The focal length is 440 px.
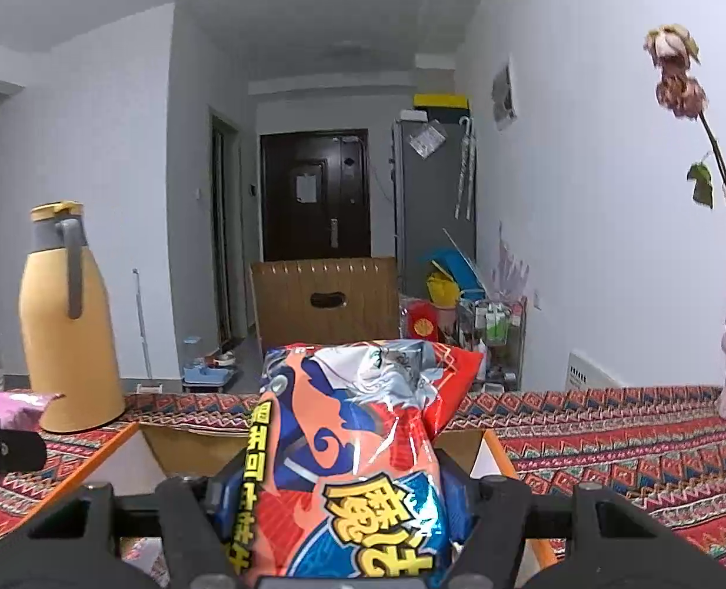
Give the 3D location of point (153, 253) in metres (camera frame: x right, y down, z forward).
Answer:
(-1.348, -0.297, 2.606)

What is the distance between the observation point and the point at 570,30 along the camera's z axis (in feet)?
4.062

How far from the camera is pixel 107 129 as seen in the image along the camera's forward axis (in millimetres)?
2470

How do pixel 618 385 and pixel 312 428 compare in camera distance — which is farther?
pixel 618 385

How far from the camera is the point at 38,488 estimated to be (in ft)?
1.105

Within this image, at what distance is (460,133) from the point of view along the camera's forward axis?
292.0cm

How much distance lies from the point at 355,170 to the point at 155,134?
2.590 m

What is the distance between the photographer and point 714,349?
0.691 meters

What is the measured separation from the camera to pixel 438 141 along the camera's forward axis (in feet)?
9.624

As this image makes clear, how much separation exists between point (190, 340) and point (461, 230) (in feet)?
6.748

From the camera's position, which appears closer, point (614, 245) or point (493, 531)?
point (493, 531)

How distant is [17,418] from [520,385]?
2.126m

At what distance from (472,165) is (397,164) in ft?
1.720

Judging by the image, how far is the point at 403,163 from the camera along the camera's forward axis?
296.5 cm

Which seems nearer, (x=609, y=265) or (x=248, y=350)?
(x=609, y=265)

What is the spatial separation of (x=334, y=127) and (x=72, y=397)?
4.621 metres

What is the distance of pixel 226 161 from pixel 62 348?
12.182 ft

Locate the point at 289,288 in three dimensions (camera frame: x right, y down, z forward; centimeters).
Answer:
(-19.4, -1.8, 114.6)

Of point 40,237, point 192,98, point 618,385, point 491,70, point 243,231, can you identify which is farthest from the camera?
point 243,231

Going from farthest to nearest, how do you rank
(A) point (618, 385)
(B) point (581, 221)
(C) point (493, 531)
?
(B) point (581, 221)
(A) point (618, 385)
(C) point (493, 531)

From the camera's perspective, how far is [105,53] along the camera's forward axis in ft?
7.816

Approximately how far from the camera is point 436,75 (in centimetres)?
351.6

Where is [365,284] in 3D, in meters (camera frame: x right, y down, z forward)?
(0.006, -0.028, 1.191)
